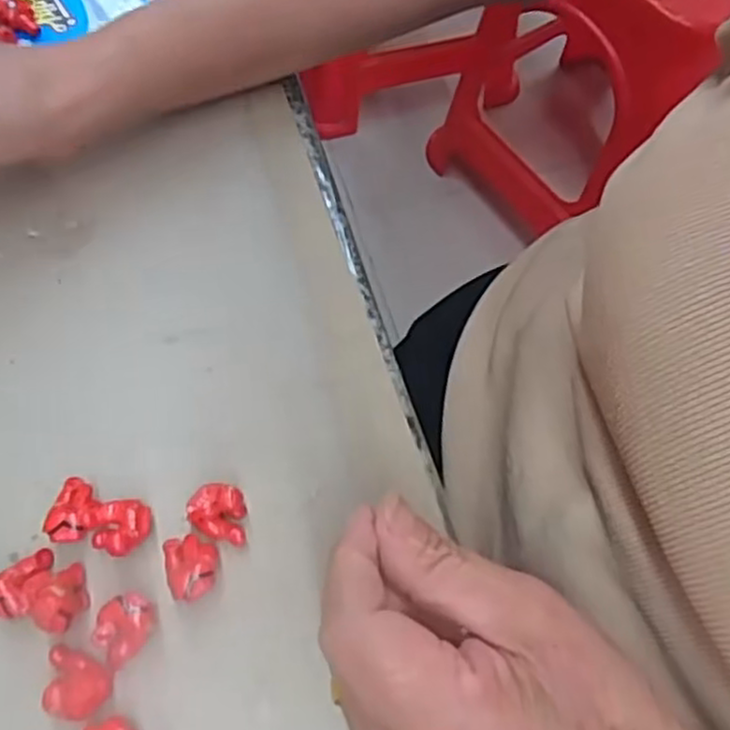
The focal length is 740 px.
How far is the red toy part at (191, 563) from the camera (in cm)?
25.9
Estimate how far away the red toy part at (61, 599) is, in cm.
25.2
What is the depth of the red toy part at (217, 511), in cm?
26.9
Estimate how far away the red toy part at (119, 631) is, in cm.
25.1
